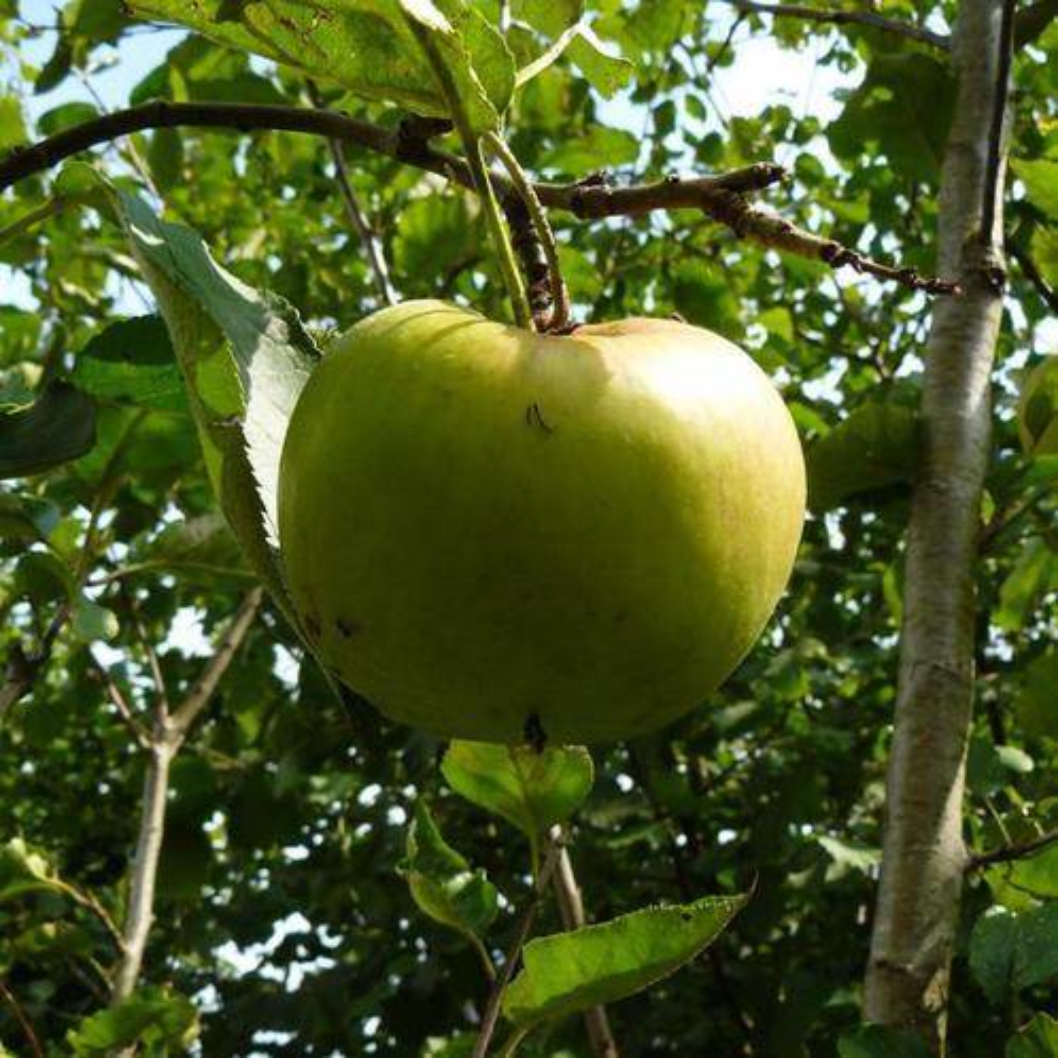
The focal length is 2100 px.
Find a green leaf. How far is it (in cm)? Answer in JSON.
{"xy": [228, 374], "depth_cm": 35.2}
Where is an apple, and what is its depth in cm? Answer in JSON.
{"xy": [538, 519], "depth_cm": 31.7}
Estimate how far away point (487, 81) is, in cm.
34.6
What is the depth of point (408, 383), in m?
0.325
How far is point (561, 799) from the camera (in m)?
0.476
